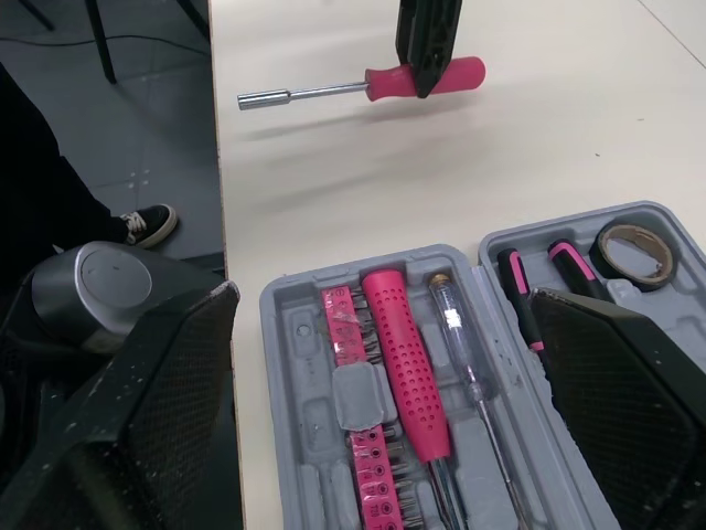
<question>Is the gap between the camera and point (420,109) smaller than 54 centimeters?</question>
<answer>yes</answer>
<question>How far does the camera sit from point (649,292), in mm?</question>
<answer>I'd say 241 millimeters.</answer>
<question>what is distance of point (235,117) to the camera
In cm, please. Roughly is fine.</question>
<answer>It's 35 centimeters away.</answer>
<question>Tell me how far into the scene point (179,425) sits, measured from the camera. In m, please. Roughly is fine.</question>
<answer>Around 0.07 meters.</answer>
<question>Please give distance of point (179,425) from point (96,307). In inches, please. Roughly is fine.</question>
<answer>Around 12 inches.</answer>
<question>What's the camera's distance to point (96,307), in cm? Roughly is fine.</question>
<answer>It's roughly 32 centimeters from the lens.</answer>
